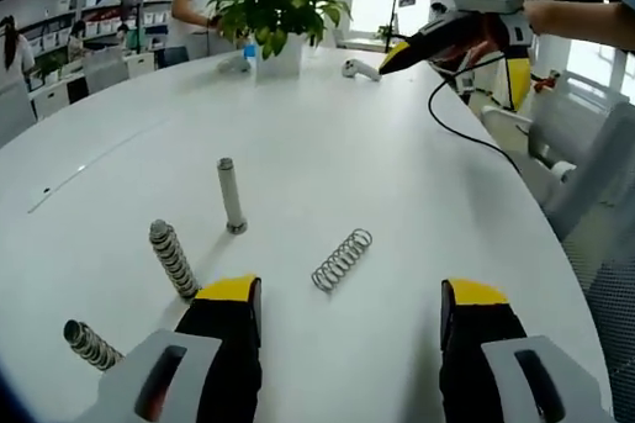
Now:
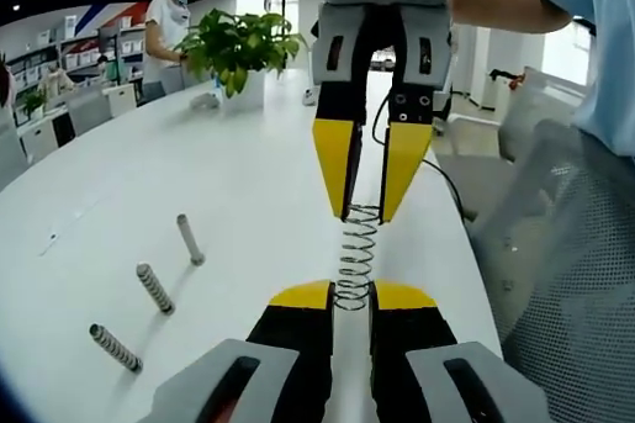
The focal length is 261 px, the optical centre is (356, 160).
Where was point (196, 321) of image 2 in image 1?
hidden
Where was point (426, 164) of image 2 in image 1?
[485, 146]
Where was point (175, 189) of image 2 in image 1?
[204, 143]
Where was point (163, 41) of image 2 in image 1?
[193, 5]
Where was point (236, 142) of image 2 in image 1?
[274, 102]
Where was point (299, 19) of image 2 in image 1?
hidden
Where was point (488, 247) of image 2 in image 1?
[565, 224]
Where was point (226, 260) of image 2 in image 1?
[276, 227]
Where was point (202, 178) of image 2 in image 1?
[238, 133]
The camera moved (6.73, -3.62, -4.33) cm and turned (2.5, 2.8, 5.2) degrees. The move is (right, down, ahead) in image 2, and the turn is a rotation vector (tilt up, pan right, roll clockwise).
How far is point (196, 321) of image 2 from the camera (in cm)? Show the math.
Same point in image 1: hidden, so can't triangulate
Estimated depth ≈ 16.0 cm
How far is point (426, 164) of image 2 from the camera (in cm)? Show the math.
Same point in image 1: (485, 146)
Lens distortion: too large to triangulate
Estimated depth ≈ 45.9 cm
